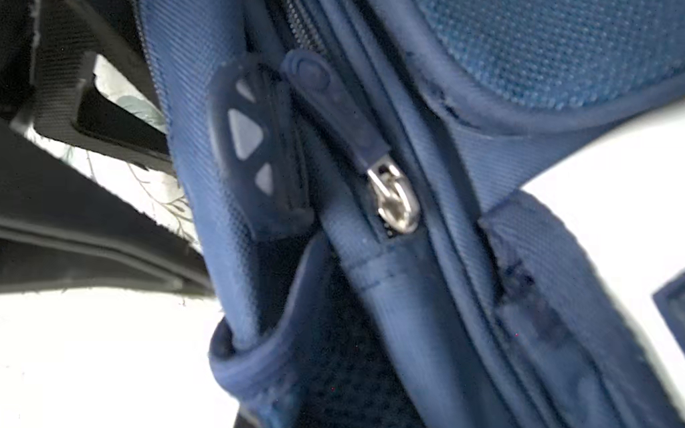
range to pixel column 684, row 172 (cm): 10.1
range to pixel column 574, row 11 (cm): 10.2
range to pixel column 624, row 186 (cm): 10.2
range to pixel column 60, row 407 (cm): 18.6
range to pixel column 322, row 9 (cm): 10.3
